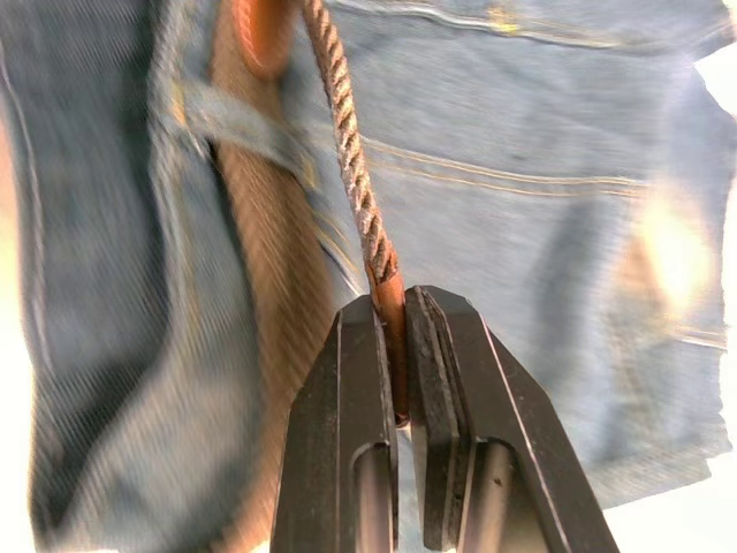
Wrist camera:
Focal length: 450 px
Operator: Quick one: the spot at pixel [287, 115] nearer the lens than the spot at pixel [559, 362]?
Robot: yes
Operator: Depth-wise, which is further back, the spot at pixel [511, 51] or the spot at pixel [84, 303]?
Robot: spot at pixel [511, 51]
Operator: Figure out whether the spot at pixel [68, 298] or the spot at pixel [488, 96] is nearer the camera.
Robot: spot at pixel [68, 298]
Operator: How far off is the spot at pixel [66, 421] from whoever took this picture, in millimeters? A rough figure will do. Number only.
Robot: 147
